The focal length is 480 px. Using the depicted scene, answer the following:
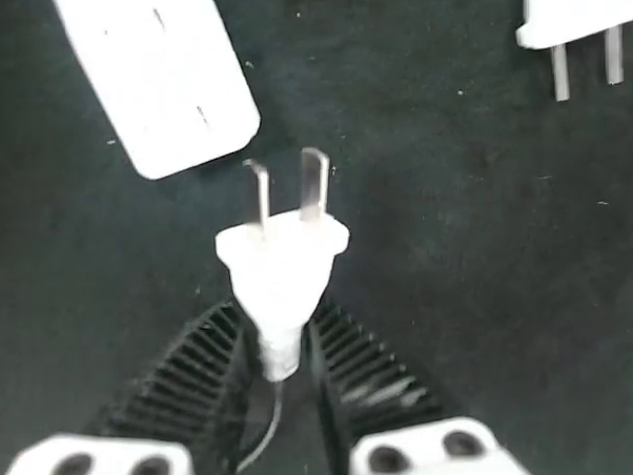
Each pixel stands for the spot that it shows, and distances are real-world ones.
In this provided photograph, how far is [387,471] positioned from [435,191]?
82mm

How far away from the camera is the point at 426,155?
0.431 feet

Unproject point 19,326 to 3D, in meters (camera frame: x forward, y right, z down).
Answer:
(0.154, -0.096, 0.029)

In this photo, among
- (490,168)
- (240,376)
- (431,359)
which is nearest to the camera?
(240,376)

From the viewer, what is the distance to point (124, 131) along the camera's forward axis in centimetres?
10.9

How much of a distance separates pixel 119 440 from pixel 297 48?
9.4 cm

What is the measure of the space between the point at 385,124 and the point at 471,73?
0.98 inches

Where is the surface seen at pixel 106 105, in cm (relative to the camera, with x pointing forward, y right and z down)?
(10.6, -4.7, -2.9)

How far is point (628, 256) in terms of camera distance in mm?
147

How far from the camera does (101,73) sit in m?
0.103

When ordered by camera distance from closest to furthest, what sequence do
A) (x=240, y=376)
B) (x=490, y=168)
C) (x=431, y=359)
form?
(x=240, y=376) → (x=490, y=168) → (x=431, y=359)

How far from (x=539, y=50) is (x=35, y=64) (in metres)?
0.127

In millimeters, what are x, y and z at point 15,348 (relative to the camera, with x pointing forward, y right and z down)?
(158, -99, 37)

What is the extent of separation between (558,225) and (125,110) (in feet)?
0.399

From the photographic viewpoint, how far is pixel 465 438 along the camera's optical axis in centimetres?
7.9

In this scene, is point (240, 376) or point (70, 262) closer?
point (240, 376)

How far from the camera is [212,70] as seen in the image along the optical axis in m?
0.105

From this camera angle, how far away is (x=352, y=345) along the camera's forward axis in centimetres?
10.4

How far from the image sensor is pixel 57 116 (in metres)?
0.125

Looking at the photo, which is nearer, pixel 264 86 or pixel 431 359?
pixel 264 86

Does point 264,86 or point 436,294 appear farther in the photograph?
point 436,294

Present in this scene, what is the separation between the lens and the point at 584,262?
0.482 ft

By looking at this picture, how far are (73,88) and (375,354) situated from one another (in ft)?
0.329
